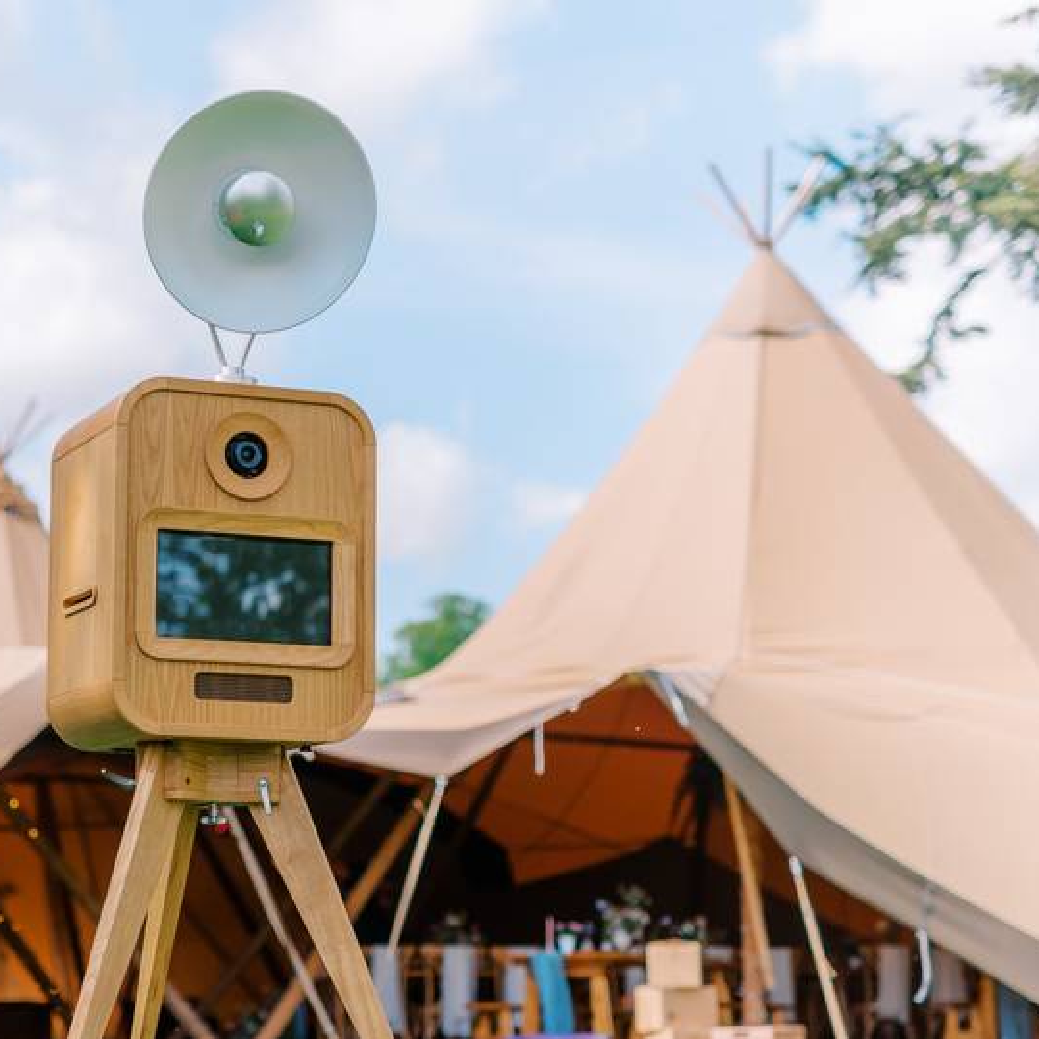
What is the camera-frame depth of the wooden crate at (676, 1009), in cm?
774.6
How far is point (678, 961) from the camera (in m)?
7.754
